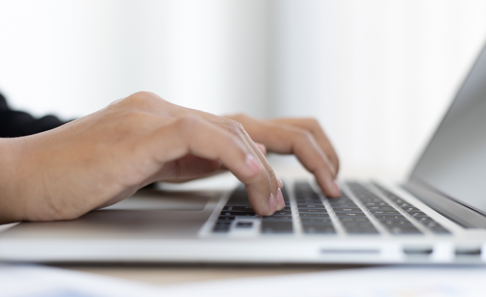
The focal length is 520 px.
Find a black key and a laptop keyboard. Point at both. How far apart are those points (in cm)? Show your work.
Black key: at (237, 213), depth ~ 20.8 cm
Laptop keyboard: at (331, 214), depth ~ 20.8 cm
Offset in the image plane ~ 3.8 cm
Depth offset = 20.8 - 20.8 = 0.0 cm
Straight-line distance = sqrt(offset in the image plane**2 + depth offset**2) = sqrt(3.8**2 + 0.0**2) = 3.8 cm
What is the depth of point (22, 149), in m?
0.21
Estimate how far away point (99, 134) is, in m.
0.20
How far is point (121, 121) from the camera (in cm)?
20.6
